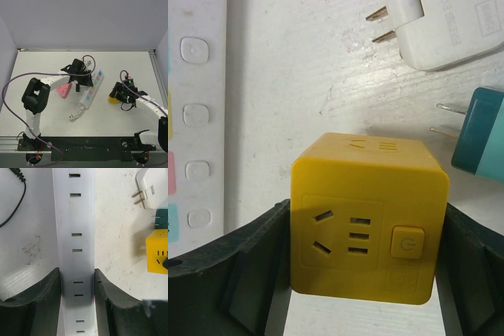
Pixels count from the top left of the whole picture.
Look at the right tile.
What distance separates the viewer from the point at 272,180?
0.793 feet

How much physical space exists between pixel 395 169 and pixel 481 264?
43 mm

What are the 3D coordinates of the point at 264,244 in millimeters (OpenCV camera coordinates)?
(-22, 25, 100)

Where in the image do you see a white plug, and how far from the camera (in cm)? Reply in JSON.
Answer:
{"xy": [454, 32], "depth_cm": 13.8}

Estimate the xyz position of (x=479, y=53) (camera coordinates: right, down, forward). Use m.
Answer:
(0.068, -0.054, 0.136)

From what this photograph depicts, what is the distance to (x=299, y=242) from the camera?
11.8cm

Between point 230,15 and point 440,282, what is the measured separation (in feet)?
0.705

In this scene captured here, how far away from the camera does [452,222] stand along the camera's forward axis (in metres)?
0.104

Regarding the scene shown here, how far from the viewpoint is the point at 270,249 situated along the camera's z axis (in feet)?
0.346

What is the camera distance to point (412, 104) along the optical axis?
0.565 feet

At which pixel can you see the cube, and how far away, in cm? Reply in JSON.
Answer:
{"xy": [369, 210], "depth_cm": 11.1}

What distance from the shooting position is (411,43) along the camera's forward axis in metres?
0.149

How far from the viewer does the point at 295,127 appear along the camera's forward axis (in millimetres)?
217

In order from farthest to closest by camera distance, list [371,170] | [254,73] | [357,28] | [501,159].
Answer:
[254,73], [357,28], [501,159], [371,170]

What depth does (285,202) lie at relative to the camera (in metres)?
0.137

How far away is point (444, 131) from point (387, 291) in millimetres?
95

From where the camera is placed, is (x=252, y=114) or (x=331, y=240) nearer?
(x=331, y=240)

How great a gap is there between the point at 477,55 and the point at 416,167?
7.6 centimetres

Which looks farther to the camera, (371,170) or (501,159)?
(501,159)
